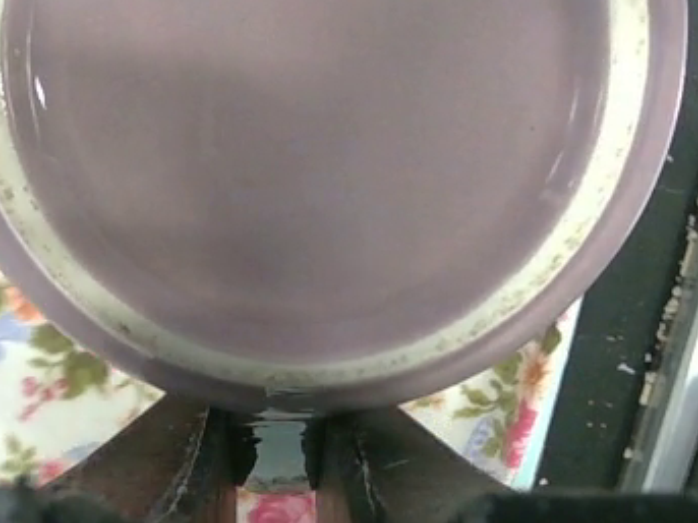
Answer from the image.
- Let me know the depth of pixel column 593, row 346. [centimeters] Return JSON.
- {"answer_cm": 24.7}
- Report the point-to-point distance between pixel column 27, row 412 and pixel column 497, row 454. [centimeters] Return JSON.
- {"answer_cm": 15.6}
- Could you estimate how far pixel column 460, row 163 is from the camera? [centimeters] Return JSON.
- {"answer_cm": 9.5}
- Pick the nearer of pixel column 682, row 357 and pixel column 471, row 349. Return JSON.
- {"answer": "pixel column 471, row 349"}
